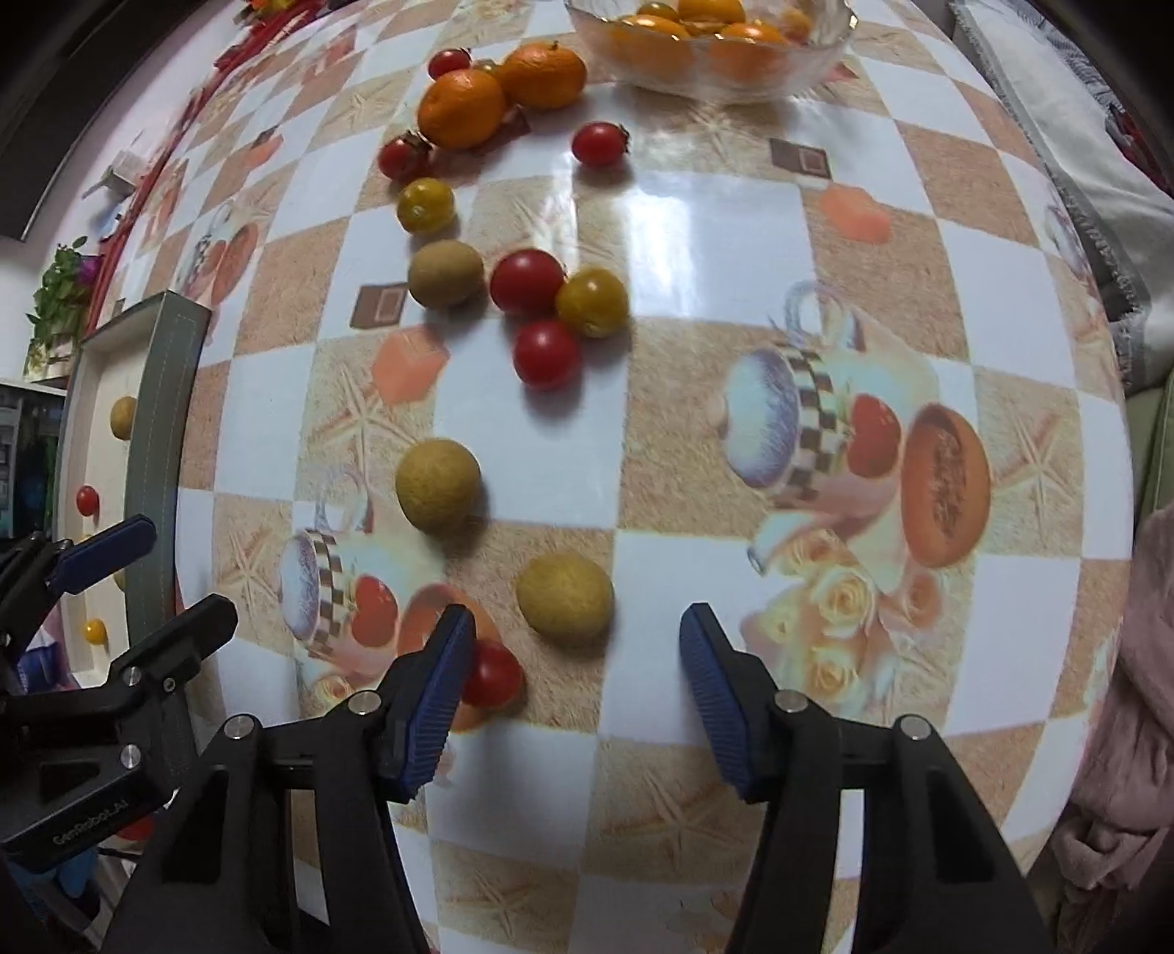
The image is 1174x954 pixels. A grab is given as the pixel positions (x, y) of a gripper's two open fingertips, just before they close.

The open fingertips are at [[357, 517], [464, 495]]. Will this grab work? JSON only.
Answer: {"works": false, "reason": "finger_hits_object"}

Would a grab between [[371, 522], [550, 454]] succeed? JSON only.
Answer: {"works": true}

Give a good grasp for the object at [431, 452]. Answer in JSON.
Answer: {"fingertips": [[440, 567], [464, 409]]}

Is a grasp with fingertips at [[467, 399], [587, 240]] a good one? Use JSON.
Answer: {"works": true}

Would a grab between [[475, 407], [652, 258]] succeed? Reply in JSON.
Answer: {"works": true}

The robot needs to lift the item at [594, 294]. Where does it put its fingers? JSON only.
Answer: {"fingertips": [[541, 232], [566, 444]]}

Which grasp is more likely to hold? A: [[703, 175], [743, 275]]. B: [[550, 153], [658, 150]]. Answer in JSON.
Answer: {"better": "B", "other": "misses"}

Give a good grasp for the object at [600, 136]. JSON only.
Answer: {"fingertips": [[554, 147], [656, 164]]}

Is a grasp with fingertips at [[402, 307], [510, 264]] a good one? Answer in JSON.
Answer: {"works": false, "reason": "blocked"}

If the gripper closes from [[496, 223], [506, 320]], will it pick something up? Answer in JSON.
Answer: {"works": false, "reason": "slips"}

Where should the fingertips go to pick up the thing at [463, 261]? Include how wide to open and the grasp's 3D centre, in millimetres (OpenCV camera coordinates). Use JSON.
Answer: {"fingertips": [[407, 359], [500, 219]], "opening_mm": 61, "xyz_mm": [-42, -75, 140]}

